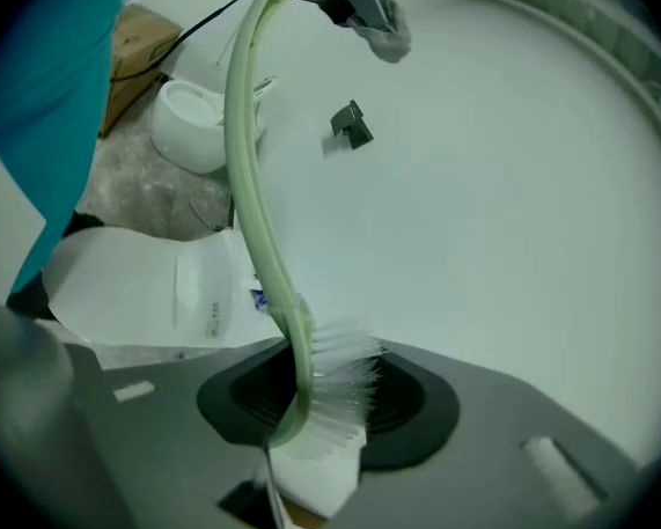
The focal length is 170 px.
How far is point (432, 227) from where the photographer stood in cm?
46.3

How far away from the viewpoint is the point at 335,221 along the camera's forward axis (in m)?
0.650

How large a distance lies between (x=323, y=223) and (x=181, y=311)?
0.627 meters

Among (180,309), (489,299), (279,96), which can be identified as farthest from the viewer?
(279,96)

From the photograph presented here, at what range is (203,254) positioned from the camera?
539 mm

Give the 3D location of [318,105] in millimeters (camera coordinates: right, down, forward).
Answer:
(-70, -928, 797)

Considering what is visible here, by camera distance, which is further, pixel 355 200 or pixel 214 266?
pixel 355 200

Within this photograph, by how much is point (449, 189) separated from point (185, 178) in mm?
1484

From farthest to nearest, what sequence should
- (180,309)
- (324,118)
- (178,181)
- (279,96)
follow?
1. (279,96)
2. (178,181)
3. (324,118)
4. (180,309)

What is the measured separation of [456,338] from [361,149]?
736mm

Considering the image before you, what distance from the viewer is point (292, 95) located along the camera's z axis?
3.234 feet

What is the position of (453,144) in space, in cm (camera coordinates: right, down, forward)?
(40.6, -39.1, 42.9)

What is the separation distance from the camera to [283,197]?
0.839m

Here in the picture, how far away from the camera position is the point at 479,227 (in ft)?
1.279

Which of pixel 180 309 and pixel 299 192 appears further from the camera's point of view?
pixel 299 192

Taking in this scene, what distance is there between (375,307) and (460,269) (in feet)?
0.888

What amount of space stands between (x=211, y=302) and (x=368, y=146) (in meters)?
0.808

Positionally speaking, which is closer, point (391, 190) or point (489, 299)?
point (489, 299)

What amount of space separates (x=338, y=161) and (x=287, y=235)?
1.312ft

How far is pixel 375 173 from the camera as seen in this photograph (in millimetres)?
577

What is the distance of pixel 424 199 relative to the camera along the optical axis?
47.9 centimetres

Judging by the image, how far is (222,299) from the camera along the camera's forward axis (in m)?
0.475

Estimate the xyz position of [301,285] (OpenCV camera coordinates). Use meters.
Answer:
(-0.117, 0.085, 0.703)
